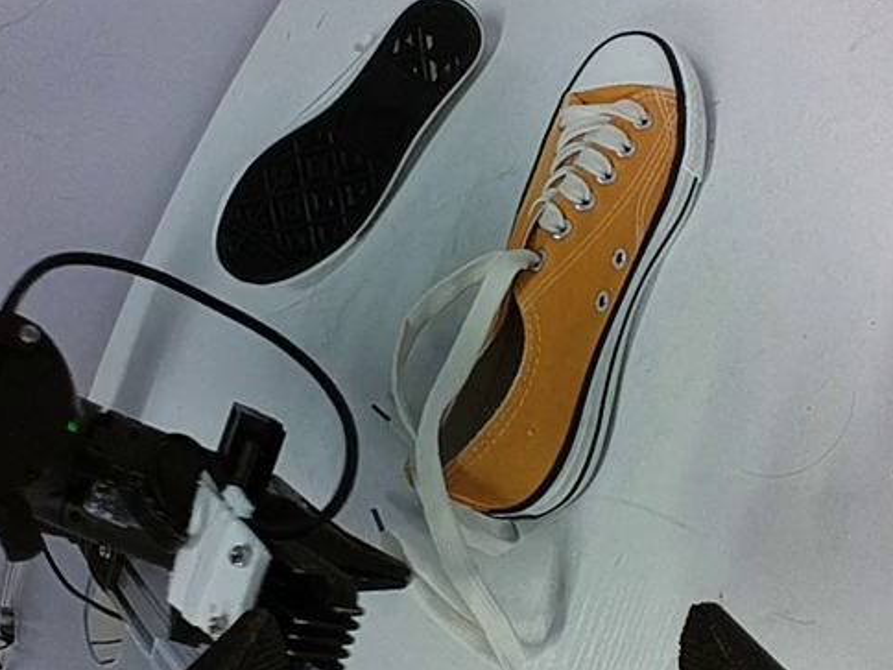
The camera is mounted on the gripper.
> You're looking through the wrist camera. How would you move to aim straight at the orange sneaker at <604, 244>?
A: left by 4.7 centimeters, up by 0.3 centimeters
B: right by 4.7 centimeters, up by 0.3 centimeters
B
> Estimate depth: the orange sneaker at <604, 244>.
A: 52.7 centimeters
B: 25.0 centimeters
C: 111.1 centimeters
B
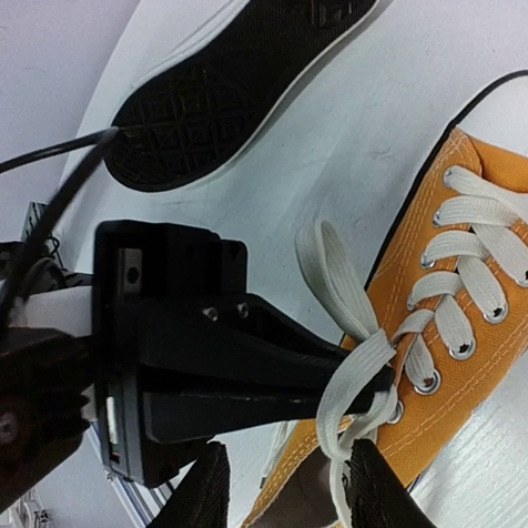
> You're looking through the wrist camera. How would you move to aim straight at the orange shoe at <498, 284>?
A: left by 6.6 centimeters, down by 3.1 centimeters
B: right by 6.6 centimeters, up by 3.1 centimeters
C: left by 6.6 centimeters, up by 3.1 centimeters
D: right by 6.6 centimeters, down by 3.1 centimeters
B
> Estimate depth: the orange shoe at <498, 284>.
A: 7.7 centimeters
B: 11.4 centimeters
B
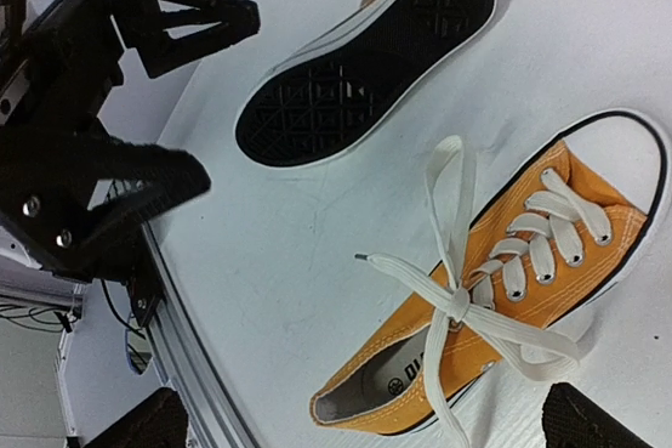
> Estimate depth: the bow at <453, 301>.
A: 4.0 centimeters
B: 18.4 centimeters
C: 11.1 centimeters
D: 6.7 centimeters
B
